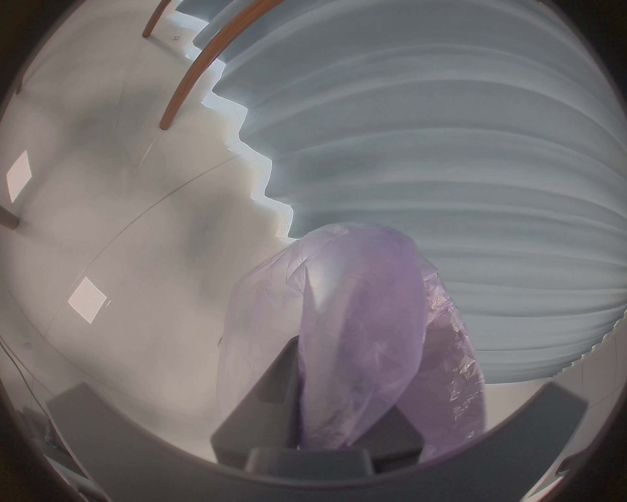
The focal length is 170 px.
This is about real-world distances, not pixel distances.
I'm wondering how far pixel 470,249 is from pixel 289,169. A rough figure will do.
The actual distance between pixel 289,169 and pixel 470,249 is close to 63 cm.
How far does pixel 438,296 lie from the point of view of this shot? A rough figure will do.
Pixel 438,296 appears at a camera distance of 15 cm.
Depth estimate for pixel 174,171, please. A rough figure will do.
By my estimate, pixel 174,171 is 34 cm from the camera.
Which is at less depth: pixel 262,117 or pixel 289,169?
In the depth comparison of pixel 262,117 and pixel 289,169, the closer one is pixel 262,117.
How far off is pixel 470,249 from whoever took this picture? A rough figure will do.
Looking through the camera, pixel 470,249 is about 39 cm away.
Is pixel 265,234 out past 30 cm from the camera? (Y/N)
Y
